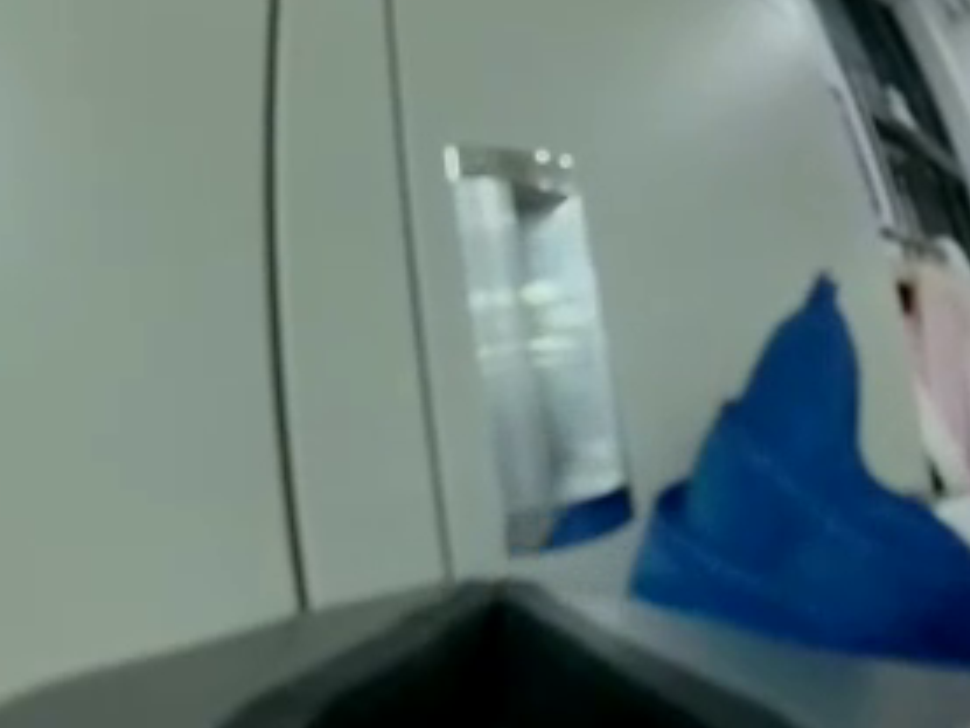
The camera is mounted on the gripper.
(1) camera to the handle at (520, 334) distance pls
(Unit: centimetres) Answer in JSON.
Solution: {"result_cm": 13.3}
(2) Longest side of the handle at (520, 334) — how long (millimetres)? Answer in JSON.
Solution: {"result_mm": 106}
